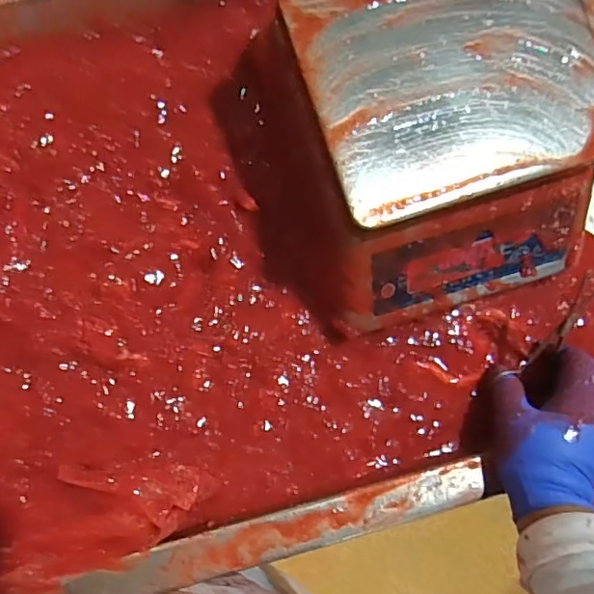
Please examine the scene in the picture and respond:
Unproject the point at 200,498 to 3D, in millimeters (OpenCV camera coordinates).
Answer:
(-81, 168, 429)

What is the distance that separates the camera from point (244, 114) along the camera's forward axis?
524 mm

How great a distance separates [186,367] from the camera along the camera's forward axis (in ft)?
1.525

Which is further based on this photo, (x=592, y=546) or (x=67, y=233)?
(x=67, y=233)

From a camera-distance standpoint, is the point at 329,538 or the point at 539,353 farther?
the point at 539,353

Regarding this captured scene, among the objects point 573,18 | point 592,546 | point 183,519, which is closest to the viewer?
point 592,546

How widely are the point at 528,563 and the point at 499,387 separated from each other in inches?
5.99

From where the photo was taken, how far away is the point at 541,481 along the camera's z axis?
44.3cm

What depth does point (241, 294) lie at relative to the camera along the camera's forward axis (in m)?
0.499

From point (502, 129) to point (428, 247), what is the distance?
3.84 inches

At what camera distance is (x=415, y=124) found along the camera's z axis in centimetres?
43.2

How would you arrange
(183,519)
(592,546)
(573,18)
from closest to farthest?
(592,546) → (183,519) → (573,18)

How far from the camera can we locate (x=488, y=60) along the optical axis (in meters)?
0.453

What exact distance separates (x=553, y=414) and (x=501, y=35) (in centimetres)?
29.5

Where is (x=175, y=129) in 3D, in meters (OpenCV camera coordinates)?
(-0.112, -0.148, 0.508)

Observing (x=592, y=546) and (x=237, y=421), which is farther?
(x=237, y=421)

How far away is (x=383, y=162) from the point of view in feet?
1.383

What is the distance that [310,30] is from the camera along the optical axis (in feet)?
1.409

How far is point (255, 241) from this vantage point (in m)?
0.506

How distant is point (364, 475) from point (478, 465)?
0.329 ft

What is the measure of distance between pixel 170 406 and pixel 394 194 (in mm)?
248

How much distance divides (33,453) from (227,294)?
216mm

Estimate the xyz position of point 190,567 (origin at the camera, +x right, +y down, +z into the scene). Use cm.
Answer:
(-8.9, 22.5, 41.7)
